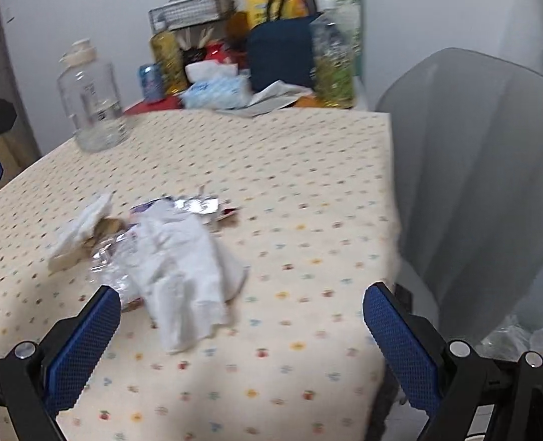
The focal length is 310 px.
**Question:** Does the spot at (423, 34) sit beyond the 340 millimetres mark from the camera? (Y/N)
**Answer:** Y

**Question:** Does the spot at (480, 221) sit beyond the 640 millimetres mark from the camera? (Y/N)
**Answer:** N

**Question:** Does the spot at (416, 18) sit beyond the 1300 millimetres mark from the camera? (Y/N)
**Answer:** N

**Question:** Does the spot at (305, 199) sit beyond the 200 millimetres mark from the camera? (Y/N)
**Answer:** Y

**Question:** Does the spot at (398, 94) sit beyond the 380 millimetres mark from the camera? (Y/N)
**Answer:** Y

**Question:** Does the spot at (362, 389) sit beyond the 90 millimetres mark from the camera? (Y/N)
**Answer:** Y

